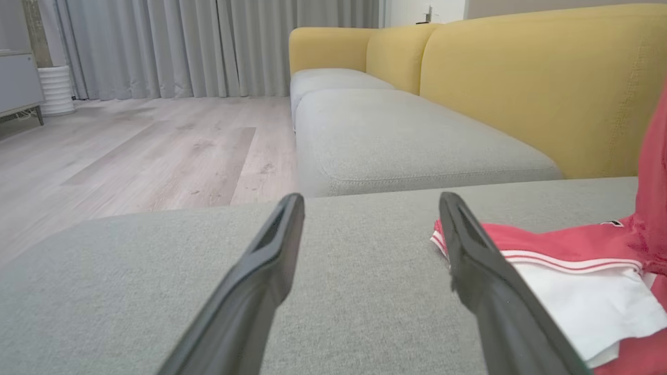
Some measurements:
**Question:** Using depth, how far is the point at column 241, row 108 from the point at column 347, row 146, in meters? Digits only.
**Answer:** 2.48

**Question:** Roughly how far is the point at column 448, row 30 from the point at column 460, row 41 in the actual scene, in meters? Digits only.
**Answer:** 0.17

**Question:** Ranking the point at column 241, row 108 and the point at column 448, row 30 by distance from the camera, which comes out farther?
**Answer:** point at column 241, row 108

